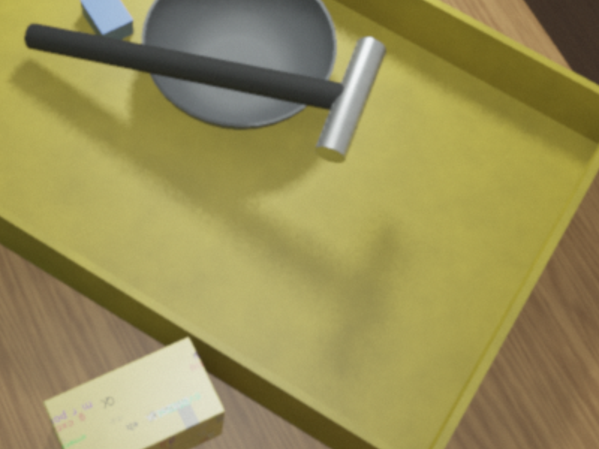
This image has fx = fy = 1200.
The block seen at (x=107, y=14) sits 44.7 inches from the camera.
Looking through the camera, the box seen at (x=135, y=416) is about 36.6 inches away.
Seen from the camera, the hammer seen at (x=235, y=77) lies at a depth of 40.6 inches.
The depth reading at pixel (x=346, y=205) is 43.3 inches.
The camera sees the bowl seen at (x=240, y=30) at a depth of 45.8 inches.
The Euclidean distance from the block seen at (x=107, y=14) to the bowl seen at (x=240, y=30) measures 5.1 inches.
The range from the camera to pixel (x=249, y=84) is 40.4 inches.
